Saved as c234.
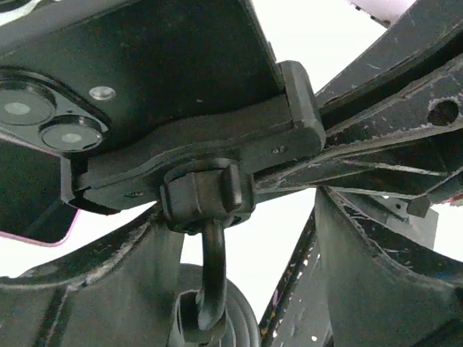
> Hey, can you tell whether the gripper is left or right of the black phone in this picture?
right
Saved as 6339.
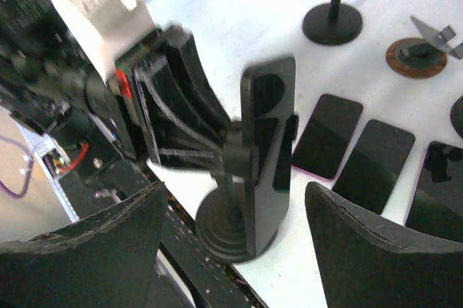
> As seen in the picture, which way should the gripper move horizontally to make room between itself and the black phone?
left
